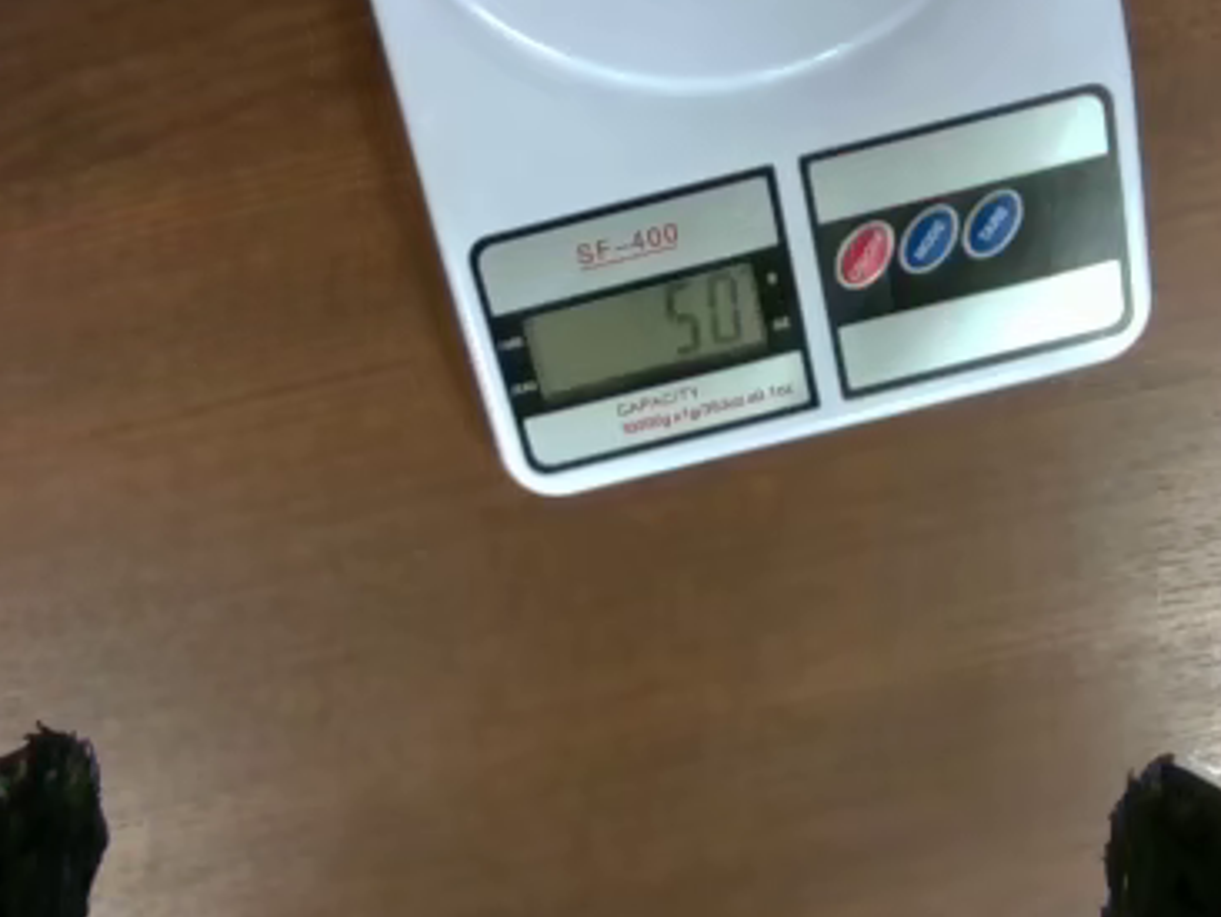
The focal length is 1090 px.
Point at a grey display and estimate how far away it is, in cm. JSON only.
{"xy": [678, 325], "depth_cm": 24.2}
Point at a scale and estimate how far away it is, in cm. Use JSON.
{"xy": [782, 165], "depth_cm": 23.3}
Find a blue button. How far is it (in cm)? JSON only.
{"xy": [932, 235], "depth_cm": 23.9}
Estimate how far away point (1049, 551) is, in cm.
27.4
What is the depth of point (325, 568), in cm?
27.1
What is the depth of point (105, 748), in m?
0.278
